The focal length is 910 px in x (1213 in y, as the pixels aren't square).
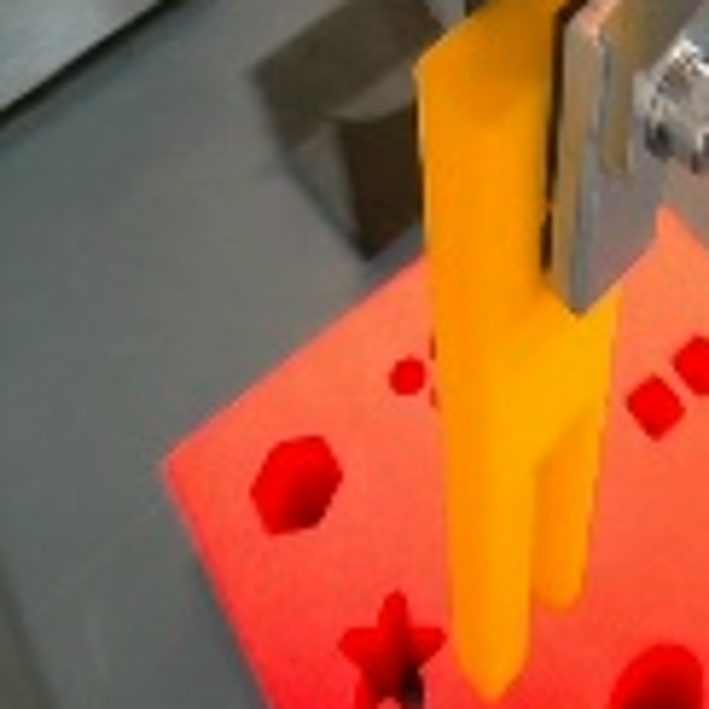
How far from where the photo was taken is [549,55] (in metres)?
0.122

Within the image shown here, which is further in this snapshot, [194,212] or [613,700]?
[194,212]

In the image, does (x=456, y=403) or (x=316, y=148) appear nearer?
(x=456, y=403)

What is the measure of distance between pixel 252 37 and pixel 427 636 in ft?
1.168

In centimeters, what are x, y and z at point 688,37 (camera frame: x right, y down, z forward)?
(4.0, -2.8, 10.5)

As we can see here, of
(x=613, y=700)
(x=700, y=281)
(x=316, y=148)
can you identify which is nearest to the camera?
(x=613, y=700)

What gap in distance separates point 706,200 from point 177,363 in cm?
28.1

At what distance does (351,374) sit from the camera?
0.389 metres

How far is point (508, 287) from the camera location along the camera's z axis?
14.0cm

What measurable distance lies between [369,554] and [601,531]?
0.088 metres

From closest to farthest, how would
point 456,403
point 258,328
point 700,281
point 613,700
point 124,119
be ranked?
point 456,403 → point 613,700 → point 700,281 → point 258,328 → point 124,119

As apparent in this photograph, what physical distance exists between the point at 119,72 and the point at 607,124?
527 millimetres

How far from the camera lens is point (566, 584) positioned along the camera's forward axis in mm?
218

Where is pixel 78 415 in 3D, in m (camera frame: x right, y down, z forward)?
(-0.135, 0.023, 0.475)

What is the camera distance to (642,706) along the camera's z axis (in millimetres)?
328

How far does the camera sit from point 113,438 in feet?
1.519

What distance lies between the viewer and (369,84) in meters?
0.538

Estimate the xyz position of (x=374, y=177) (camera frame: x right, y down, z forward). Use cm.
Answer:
(1.1, -6.6, 45.9)

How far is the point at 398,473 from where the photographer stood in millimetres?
362

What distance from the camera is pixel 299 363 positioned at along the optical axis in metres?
0.397

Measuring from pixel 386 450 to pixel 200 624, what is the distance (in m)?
0.106

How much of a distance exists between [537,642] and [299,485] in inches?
4.83
